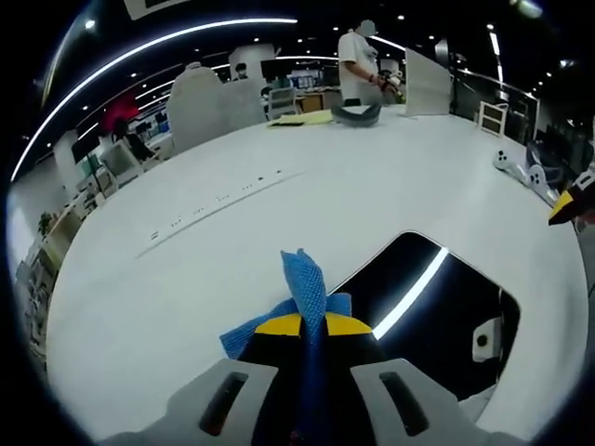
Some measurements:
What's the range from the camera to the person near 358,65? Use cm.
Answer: 96.7 centimetres
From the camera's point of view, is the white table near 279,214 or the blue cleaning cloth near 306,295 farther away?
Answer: The white table
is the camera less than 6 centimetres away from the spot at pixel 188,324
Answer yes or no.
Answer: No
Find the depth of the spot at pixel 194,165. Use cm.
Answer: 45.7 centimetres
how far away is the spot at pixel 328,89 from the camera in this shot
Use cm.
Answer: 408.6 centimetres
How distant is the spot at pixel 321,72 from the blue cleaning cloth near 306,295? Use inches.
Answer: 254.7 inches
